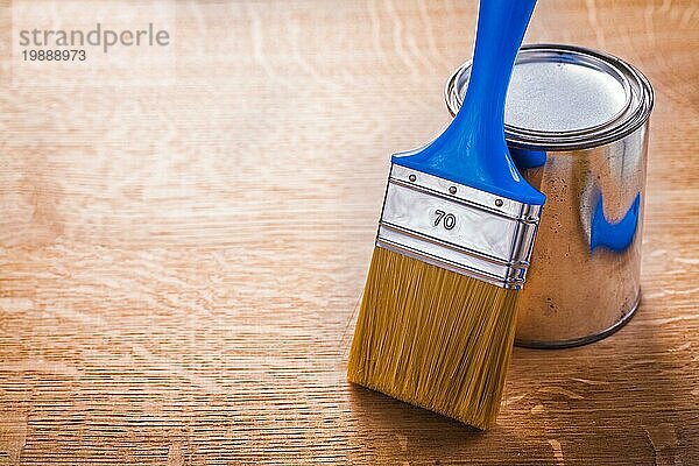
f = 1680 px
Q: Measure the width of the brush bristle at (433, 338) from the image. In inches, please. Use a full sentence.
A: In reality, the brush bristle at (433, 338) is 2.7in wide.
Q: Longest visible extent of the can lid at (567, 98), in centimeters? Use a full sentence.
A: Lengthwise, the can lid at (567, 98) comes in at around 10.1cm.
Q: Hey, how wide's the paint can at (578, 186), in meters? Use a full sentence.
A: Edge to edge, the paint can at (578, 186) spans 0.099m.
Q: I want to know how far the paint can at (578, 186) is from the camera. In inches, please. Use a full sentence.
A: From where the picture was taken, the paint can at (578, 186) is about 31.4in away.
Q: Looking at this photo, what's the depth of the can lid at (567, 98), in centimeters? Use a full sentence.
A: The can lid at (567, 98) appears at a camera distance of 82.3cm.
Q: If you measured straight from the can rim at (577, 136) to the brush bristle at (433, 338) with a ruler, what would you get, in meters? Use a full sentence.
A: Taking depth into account, the can rim at (577, 136) and the brush bristle at (433, 338) are 0.116m apart.
